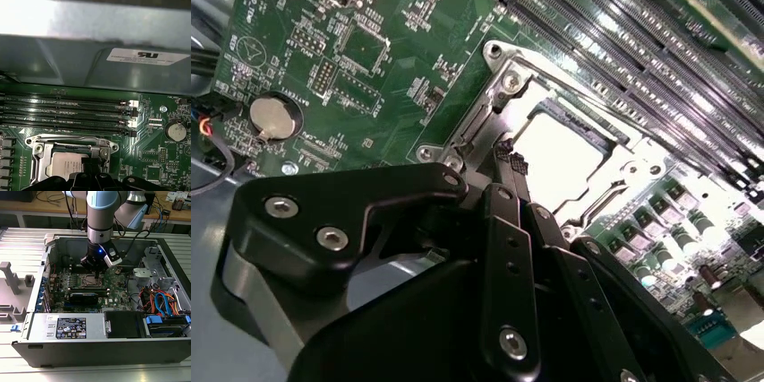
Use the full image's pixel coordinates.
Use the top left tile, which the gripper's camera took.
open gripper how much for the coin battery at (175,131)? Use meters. Approximately 0.023 m
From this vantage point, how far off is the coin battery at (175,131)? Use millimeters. Approximately 169 mm
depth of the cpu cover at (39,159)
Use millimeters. Approximately 167 mm
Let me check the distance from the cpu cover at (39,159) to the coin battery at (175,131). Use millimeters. Approximately 149 mm
